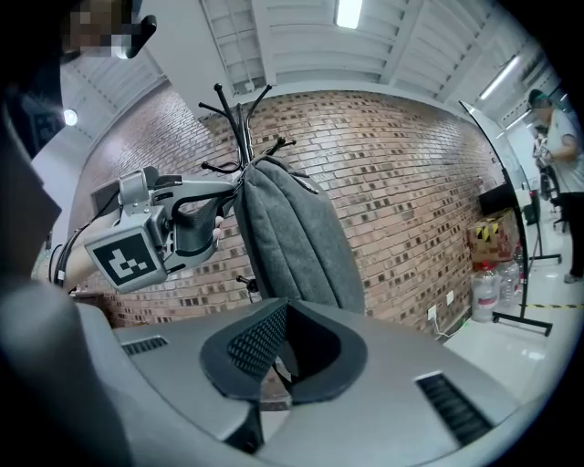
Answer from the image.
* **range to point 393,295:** 666 mm
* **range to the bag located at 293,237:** 180 mm
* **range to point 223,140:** 871 mm
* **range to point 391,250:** 711 mm
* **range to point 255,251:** 183 mm
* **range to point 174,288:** 700 mm
